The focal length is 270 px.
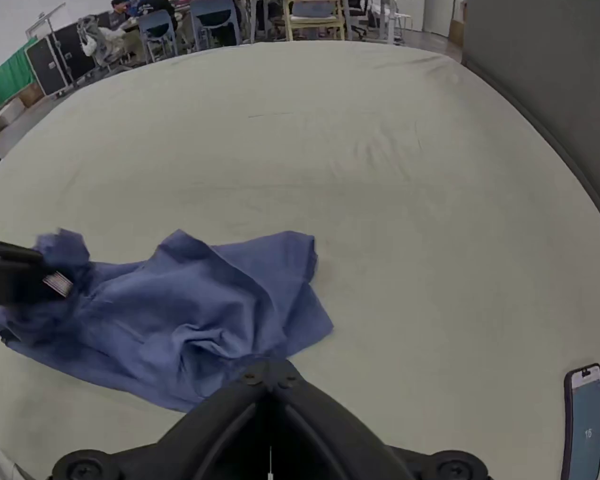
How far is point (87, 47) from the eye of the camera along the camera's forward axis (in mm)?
2213

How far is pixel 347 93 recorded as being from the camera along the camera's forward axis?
0.566 m

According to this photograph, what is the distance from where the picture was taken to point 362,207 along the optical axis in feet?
1.107

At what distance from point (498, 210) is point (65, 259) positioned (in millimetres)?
553

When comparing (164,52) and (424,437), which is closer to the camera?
(424,437)

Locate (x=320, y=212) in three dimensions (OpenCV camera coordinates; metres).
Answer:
(0.025, -0.034, 0.334)

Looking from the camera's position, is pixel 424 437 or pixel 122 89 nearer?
pixel 424 437

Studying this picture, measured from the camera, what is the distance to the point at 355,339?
234 mm

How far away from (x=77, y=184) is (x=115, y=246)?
0.837ft

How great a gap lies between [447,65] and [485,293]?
37.80 inches

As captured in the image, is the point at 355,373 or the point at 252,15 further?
the point at 252,15

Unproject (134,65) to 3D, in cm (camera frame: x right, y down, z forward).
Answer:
(-246.1, -277.8, 308.5)

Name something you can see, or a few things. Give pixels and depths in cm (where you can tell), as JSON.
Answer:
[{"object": "grey padded panel", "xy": [552, 85]}, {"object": "shirt", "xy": [183, 315], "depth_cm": 20.7}]

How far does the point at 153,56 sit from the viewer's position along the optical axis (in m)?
2.992

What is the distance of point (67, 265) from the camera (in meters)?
0.206

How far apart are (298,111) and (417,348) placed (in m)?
0.473

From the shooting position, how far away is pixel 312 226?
0.319 metres

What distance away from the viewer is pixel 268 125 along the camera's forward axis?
0.478 m
